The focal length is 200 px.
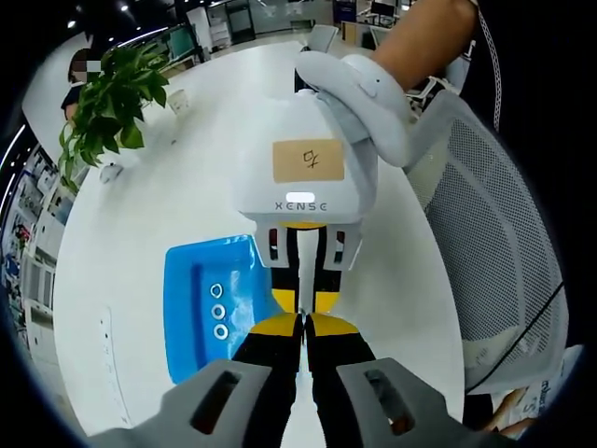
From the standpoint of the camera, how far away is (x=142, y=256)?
0.258 meters

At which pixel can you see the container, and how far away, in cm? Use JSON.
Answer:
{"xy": [219, 311], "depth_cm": 21.2}

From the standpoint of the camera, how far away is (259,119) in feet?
0.227

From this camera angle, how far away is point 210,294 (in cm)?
22.3

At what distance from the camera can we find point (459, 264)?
23.2cm

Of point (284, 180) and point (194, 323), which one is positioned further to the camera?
point (194, 323)

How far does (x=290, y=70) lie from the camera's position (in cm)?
56.4

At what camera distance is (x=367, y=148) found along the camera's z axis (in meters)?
0.080

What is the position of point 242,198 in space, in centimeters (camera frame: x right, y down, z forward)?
(-2.3, -1.0, 7.4)

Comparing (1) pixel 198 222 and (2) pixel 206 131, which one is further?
(2) pixel 206 131

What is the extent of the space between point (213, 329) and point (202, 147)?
36.1 centimetres

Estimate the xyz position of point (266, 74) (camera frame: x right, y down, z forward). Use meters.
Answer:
(-0.133, -0.554, 0.564)

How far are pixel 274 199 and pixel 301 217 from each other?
0.040ft

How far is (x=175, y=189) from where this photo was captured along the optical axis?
32.1 cm

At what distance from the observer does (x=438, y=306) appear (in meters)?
0.192

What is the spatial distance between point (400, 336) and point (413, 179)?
0.267 metres

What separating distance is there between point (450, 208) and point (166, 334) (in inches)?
16.83

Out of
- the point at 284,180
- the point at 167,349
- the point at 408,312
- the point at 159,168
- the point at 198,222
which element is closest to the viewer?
the point at 284,180
